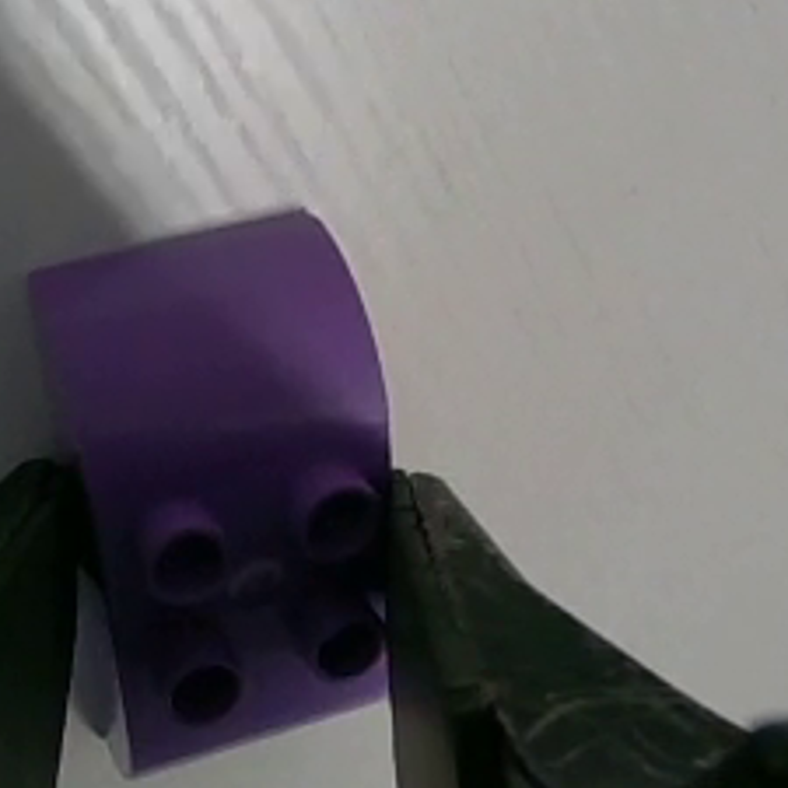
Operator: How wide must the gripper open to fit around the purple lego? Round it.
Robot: About 3 centimeters.
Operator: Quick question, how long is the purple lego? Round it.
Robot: About 5 centimeters.
